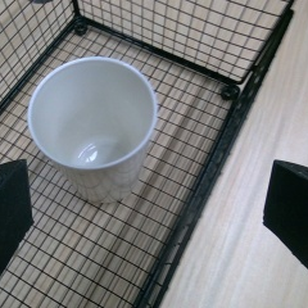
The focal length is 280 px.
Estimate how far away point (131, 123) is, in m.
0.22
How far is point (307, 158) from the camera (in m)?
0.26
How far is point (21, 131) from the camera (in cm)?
26.7
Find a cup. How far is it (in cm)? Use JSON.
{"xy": [91, 128], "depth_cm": 24.5}
